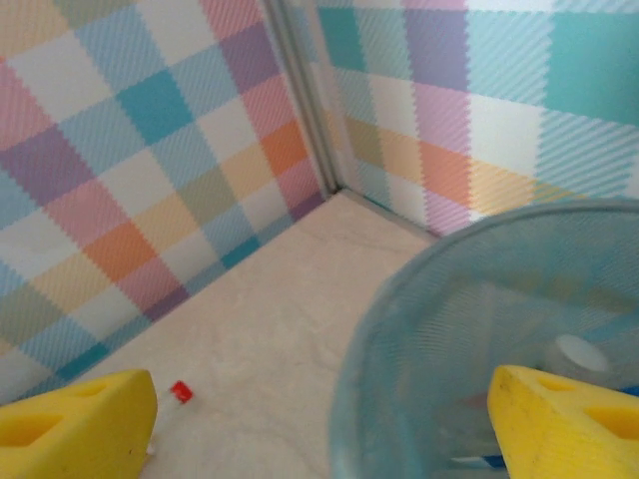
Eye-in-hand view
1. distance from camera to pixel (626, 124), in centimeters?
33.3
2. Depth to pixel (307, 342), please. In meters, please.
0.568
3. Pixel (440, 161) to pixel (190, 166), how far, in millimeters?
405
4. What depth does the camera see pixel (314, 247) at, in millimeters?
707
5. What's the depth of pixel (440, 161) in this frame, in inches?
21.7
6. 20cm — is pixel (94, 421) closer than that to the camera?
yep
